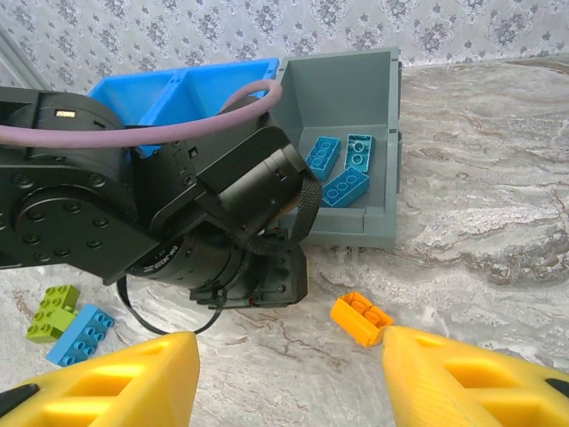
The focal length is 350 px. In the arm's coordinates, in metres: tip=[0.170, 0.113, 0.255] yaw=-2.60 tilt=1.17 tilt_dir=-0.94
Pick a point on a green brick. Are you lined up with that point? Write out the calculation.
Green brick: at (58, 297)
Where the gripper would land if lowered vertically: below the image
Offset right in the image ≈ -0.324 m
Offset up in the image ≈ 0.164 m
Image right, in the arm's axes = (cos(yaw), sin(yaw)) = (cos(-2.60), sin(-2.60)) = (-0.857, -0.516)
Image up, in the arm's axes = (-sin(yaw), cos(yaw)) = (0.516, -0.857)
Move = offset right × image right + offset up × image up = -0.324 × (-0.857, -0.516) + 0.164 × (0.516, -0.857) = (0.362, 0.027) m
Target = tip + move = (0.170, 0.113) + (0.362, 0.027) = (0.532, 0.140) m
Length of the move = √(0.362² + 0.027²) = 0.363 m
Lined up (within 0.02 m)? 0.363 ≥ 0.02, so no
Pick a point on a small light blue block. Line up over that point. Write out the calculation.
Small light blue block: at (324, 153)
Where the gripper would land if lowered vertically: below the image
Offset right in the image ≈ 0.010 m
Offset up in the image ≈ 0.338 m
Image right, in the arm's axes = (cos(yaw), sin(yaw)) = (cos(-2.60), sin(-2.60)) = (-0.857, -0.516)
Image up, in the arm's axes = (-sin(yaw), cos(yaw)) = (0.516, -0.857)
Move = offset right × image right + offset up × image up = 0.010 × (-0.857, -0.516) + 0.338 × (0.516, -0.857) = (0.166, -0.295) m
Target = tip + move = (0.170, 0.113) + (0.166, -0.295) = (0.336, -0.182) m
Length of the move = √(0.166² + (-0.295)²) = 0.338 m
Lined up before moving (within 0.02 m)? 0.338 ≥ 0.02, so no
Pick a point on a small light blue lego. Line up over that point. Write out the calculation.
Small light blue lego: at (80, 340)
Where the gripper would land if lowered vertically: below the image
Offset right in the image ≈ -0.270 m
Offset up in the image ≈ 0.109 m
Image right, in the arm's axes = (cos(yaw), sin(yaw)) = (cos(-2.60), sin(-2.60)) = (-0.857, -0.516)
Image up, in the arm's axes = (-sin(yaw), cos(yaw)) = (0.516, -0.857)
Move = offset right × image right + offset up × image up = -0.270 × (-0.857, -0.516) + 0.109 × (0.516, -0.857) = (0.288, 0.046) m
Target = tip + move = (0.170, 0.113) + (0.288, 0.046) = (0.458, 0.159) m
Length of the move = √(0.288² + 0.046²) = 0.292 m
Lined up before moving (within 0.02 m)? 0.292 ≥ 0.02, so no
